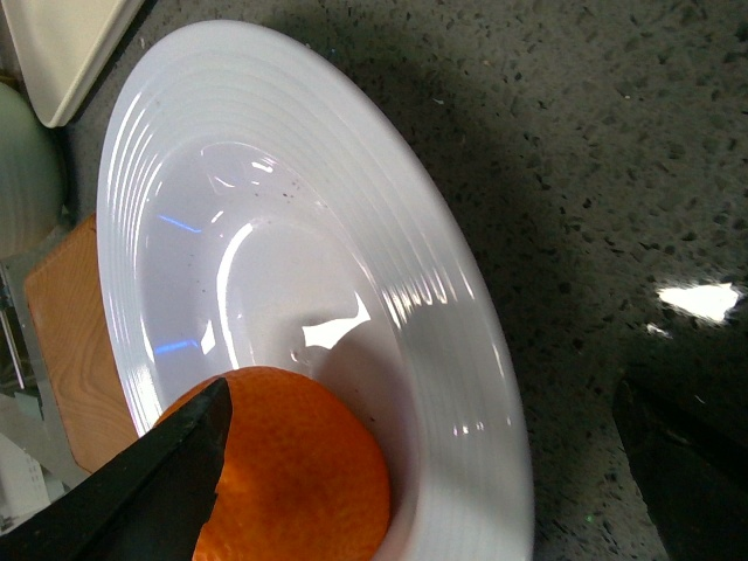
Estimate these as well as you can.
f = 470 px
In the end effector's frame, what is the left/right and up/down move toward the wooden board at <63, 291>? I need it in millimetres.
Move 259 millimetres to the left and 120 millimetres down.
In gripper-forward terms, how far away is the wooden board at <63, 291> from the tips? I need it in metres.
Roughly 0.24 metres ahead of the tips.
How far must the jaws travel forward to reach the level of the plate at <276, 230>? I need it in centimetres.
I'd say 8 centimetres.
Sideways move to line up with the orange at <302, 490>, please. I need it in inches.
1 inch to the left, roughly.
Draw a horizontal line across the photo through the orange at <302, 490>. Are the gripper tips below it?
No.
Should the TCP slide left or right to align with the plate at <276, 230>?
Confirmed: left.
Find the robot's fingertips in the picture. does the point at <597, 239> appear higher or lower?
The point at <597, 239> is higher in the picture.
